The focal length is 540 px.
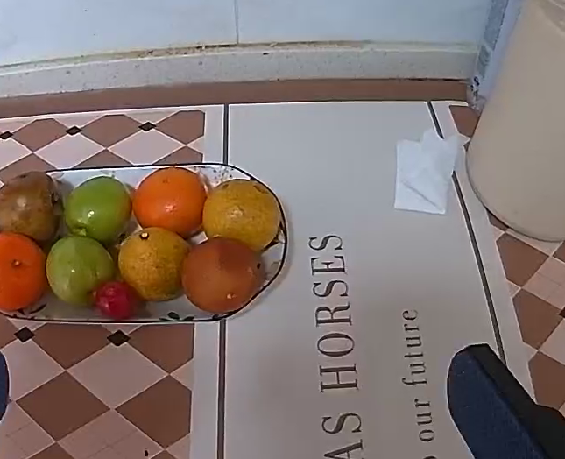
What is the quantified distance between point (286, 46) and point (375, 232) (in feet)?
0.757

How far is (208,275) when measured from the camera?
369 mm

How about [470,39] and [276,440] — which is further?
[470,39]

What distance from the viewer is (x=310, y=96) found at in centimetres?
57.8

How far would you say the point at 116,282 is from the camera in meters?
0.388

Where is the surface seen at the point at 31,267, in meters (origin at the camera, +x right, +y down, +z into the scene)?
(-0.192, 0.032, 0.385)

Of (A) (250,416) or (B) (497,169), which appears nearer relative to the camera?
(A) (250,416)

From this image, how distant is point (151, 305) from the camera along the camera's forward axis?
16.29 inches

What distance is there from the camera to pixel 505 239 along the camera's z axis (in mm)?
476

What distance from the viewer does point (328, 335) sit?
0.421m

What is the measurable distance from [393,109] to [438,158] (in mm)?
101

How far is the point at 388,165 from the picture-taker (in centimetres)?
52.5

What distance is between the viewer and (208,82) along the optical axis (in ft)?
1.927

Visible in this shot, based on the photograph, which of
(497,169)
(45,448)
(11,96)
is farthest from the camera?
(11,96)

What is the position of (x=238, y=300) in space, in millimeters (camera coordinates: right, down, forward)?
(-30, 50, 379)

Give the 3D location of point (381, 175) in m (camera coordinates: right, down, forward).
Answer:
(0.096, -0.051, 0.517)

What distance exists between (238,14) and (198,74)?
8.4 centimetres

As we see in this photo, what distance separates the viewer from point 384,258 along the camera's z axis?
0.462 m

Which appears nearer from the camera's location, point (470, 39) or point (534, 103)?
point (534, 103)

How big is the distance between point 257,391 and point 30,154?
13.61 inches

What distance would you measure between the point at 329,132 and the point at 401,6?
6.25 inches

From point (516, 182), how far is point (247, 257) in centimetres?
24.7

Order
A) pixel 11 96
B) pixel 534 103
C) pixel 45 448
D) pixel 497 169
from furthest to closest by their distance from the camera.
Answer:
pixel 11 96, pixel 497 169, pixel 534 103, pixel 45 448
